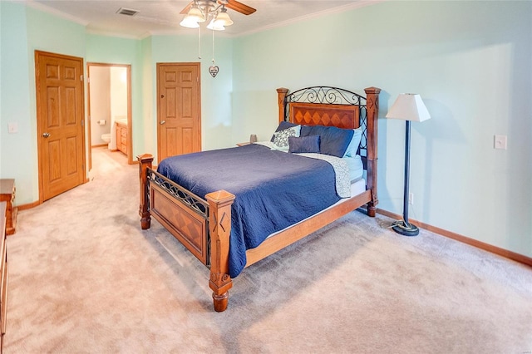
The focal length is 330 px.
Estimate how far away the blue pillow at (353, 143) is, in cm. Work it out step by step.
Endpoints: (360, 127), (349, 157)
Real size ~ 37.9 cm
Size in the image = sqrt((360 - 349)**2 + (157 - 127)**2) = 32 px
Depth = focal length * real size / size in the image = 330 * 37.9 / 32 = 390.8 cm
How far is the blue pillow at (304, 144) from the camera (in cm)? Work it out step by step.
Endpoints: (288, 144), (320, 143)
Real size ~ 39.0 cm
Size in the image = sqrt((320 - 288)**2 + (144 - 143)**2) = 32 px
Depth = focal length * real size / size in the image = 330 * 39.0 / 32 = 402.2 cm
